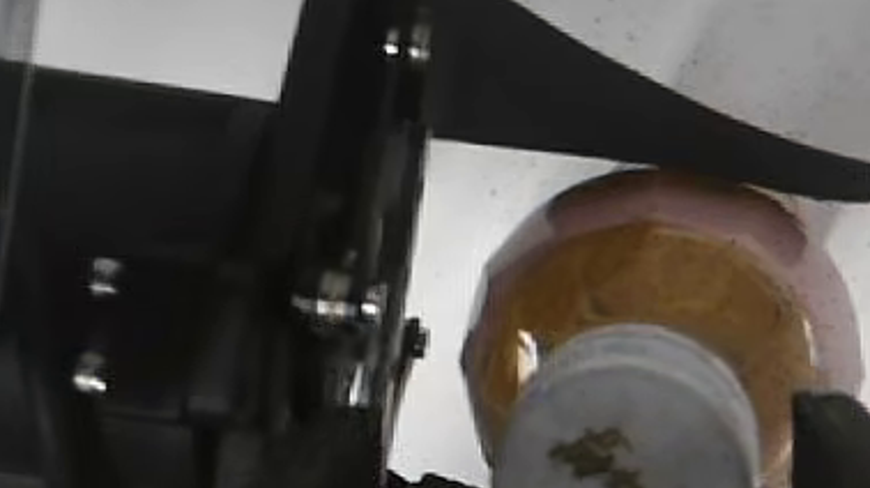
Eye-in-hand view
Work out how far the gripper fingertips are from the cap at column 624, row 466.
0.2 in
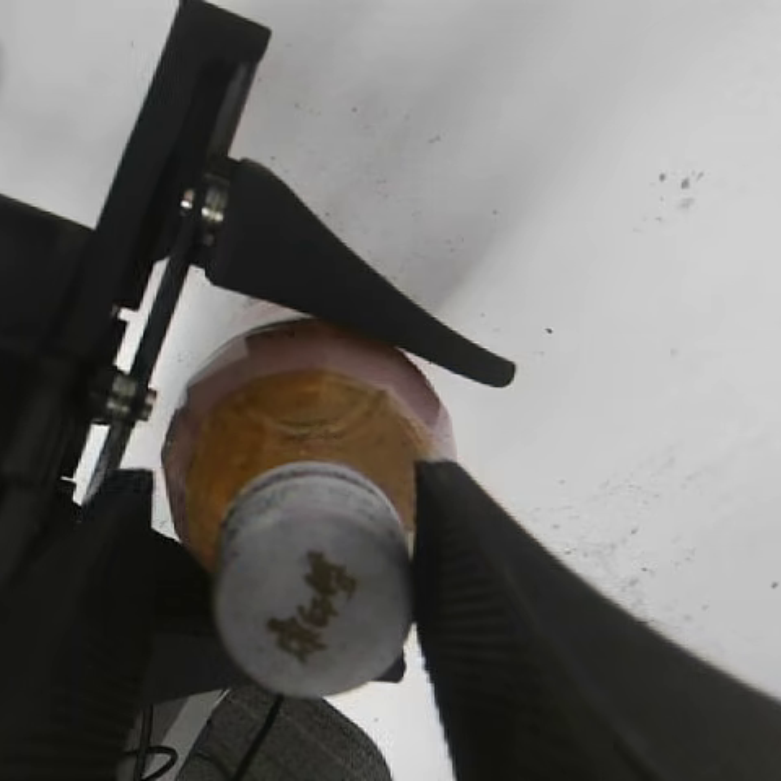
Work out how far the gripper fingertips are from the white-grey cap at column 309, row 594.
0.5 in
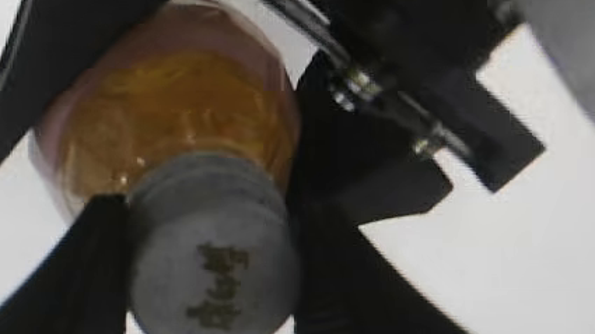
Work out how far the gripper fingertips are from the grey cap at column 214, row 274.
0.7 in
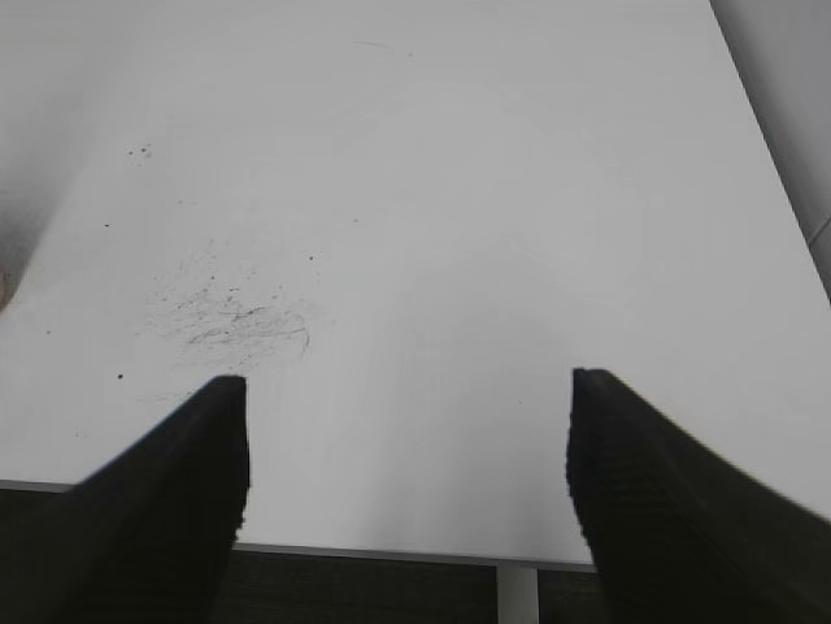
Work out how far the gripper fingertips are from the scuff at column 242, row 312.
11.9 in
